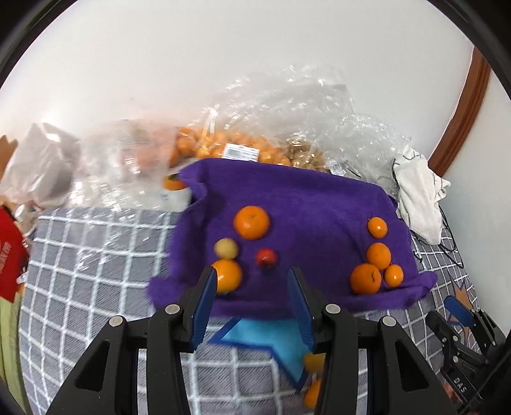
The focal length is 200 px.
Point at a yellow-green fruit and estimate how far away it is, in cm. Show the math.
Pixel: (226, 248)
Edge pixels: (214, 249), (238, 249)
Size in pixels = 238 − 214 = 24 px
Actual size ≈ 2.7 cm
Distance = focal length × actual size ÷ size in pixels = 200 × 2.7 ÷ 24 = 22.5 cm
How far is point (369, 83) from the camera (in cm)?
29.3
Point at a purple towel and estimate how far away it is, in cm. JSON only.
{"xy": [303, 198], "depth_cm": 30.4}
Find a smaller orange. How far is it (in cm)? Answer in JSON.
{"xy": [227, 275], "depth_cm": 18.5}
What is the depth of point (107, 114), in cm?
30.2
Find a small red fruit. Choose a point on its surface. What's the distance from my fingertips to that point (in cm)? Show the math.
Where the fingertips would meet: at (252, 272), depth ≈ 13.1 cm
Small red fruit: at (266, 257), depth ≈ 21.1 cm
Forward = object depth − fingertip depth = 21.1 − 13.1 = 8.0 cm
Right of the fingertips ≈ 1.5 cm
Down from the fingertips ≈ 0.4 cm
Distance = √(forward² + right² + down²) = √(8.0² + 1.5² + 0.4²) = 8.1 cm
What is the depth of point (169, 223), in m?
0.24
